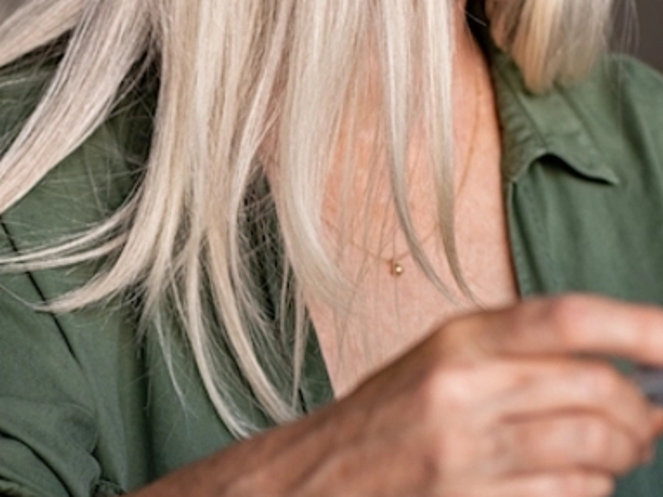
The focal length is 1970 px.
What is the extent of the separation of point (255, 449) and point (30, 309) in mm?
334

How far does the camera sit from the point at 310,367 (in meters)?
1.21

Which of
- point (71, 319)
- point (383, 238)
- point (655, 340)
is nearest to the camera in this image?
point (655, 340)

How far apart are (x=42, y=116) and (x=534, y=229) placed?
37 centimetres

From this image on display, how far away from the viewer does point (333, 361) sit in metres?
1.27

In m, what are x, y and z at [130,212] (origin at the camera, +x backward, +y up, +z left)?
(-1.15, 0.02, 0.12)

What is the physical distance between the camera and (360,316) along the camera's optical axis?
50.7 inches

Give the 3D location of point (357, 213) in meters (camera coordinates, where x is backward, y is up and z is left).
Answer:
(-1.29, 0.02, -0.02)

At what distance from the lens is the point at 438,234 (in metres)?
1.34

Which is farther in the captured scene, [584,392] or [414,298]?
[414,298]

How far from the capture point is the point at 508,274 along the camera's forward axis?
137 cm

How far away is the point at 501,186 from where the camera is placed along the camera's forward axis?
1.39 metres

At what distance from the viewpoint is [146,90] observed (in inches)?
48.7

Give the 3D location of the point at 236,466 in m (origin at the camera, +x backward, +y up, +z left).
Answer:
(-0.78, -0.09, 0.04)

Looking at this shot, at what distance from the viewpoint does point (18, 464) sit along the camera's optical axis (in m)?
0.97

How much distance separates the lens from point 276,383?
3.95 ft

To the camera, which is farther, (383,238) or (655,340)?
(383,238)

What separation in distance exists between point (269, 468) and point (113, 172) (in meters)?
0.46

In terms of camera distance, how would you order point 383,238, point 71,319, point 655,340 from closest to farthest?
1. point 655,340
2. point 71,319
3. point 383,238

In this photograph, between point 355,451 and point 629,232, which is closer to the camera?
point 355,451

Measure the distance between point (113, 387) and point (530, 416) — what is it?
504 millimetres

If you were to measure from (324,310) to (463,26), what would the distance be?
0.28 meters

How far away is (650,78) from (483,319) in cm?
85
